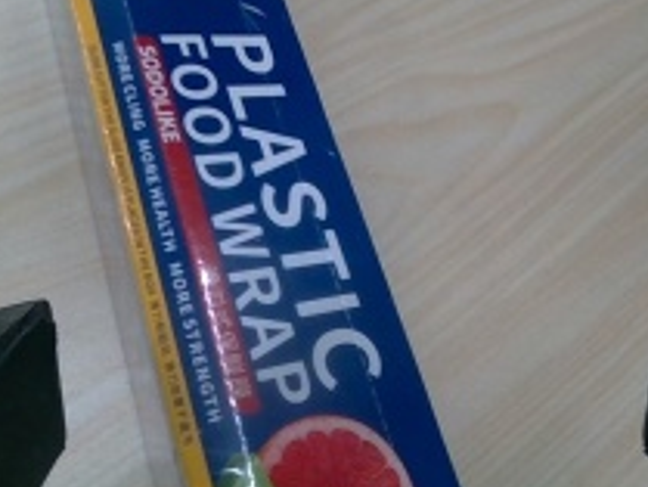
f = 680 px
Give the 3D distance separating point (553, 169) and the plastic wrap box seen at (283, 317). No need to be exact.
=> 14cm
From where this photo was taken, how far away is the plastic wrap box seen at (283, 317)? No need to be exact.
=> 13cm
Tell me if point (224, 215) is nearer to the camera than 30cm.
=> Yes
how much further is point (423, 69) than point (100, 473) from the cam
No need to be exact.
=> 8cm
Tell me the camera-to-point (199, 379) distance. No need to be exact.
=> 12cm
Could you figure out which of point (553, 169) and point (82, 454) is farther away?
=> Point (553, 169)
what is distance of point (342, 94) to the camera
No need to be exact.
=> 23cm
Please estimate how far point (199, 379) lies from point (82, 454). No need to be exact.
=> 6cm
